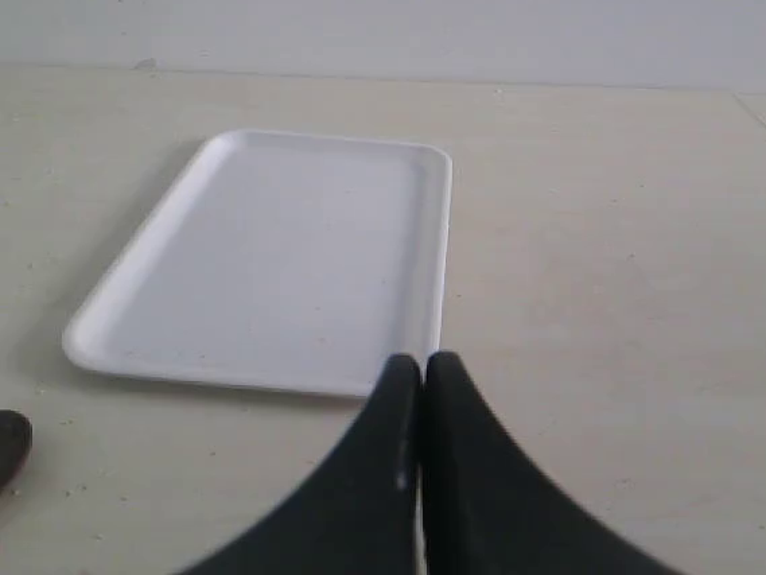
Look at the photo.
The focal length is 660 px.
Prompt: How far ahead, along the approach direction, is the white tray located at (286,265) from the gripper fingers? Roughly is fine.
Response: approx. 280 millimeters

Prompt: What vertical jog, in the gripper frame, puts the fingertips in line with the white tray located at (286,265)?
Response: 98 millimeters down

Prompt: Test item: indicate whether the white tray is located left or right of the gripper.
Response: left

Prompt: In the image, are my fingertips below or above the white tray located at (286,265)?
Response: below

